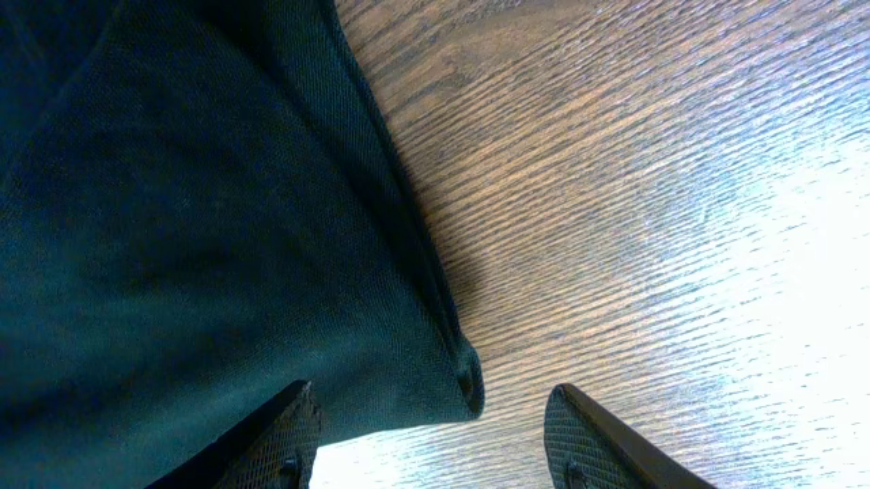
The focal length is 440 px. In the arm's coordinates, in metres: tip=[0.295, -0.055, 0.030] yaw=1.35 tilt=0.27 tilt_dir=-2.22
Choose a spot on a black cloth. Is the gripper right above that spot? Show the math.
Black cloth: at (222, 272)
Going straight down, the gripper lands at: (464, 320)
Error right in the picture ≈ -0.083 m
Error up in the picture ≈ 0.006 m
Picture right, in the arm's axes = (cos(yaw), sin(yaw)) = (cos(1.35), sin(1.35)) = (0.219, 0.976)
Picture up, in the arm's axes = (-sin(yaw), cos(yaw)) = (-0.976, 0.219)
Move = error right * picture right + error up * picture up = -0.083 * (0.219, 0.976) + 0.006 * (-0.976, 0.219) = (-0.024, -0.080) m
Goal = tip + move = (0.295, -0.055) + (-0.024, -0.080) = (0.271, -0.135) m
Distance to move = sqrt((-0.024)^2 + (-0.080)^2) = 0.084 m
Lined up (within 0.02 m)? 0.084 >= 0.02, so no
